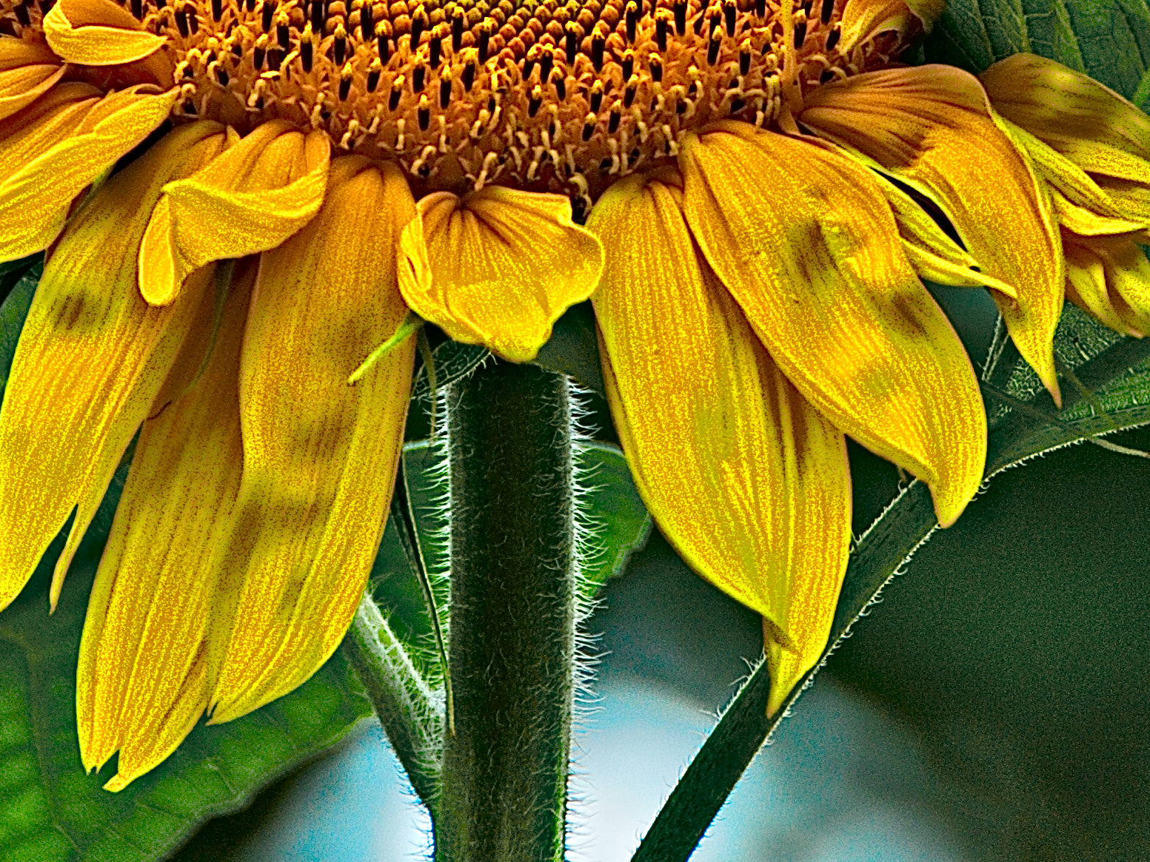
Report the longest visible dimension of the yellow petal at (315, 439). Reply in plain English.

I make the yellow petal at (315, 439) about 71 mm.

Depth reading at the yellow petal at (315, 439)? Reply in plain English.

It's roughly 544 mm from the lens.

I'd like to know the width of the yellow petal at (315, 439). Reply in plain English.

Approximately 19 mm.

